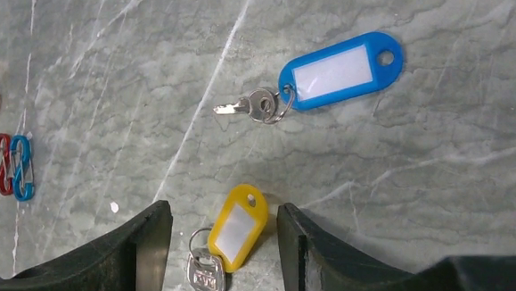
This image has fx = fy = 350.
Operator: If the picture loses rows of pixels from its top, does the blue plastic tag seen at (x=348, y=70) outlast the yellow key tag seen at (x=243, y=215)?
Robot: no
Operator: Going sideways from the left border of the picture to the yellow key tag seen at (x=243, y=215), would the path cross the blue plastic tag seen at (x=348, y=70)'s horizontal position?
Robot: no
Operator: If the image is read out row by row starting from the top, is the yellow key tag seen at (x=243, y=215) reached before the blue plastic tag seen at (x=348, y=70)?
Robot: no
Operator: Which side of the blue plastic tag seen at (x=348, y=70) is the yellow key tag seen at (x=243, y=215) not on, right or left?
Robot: right
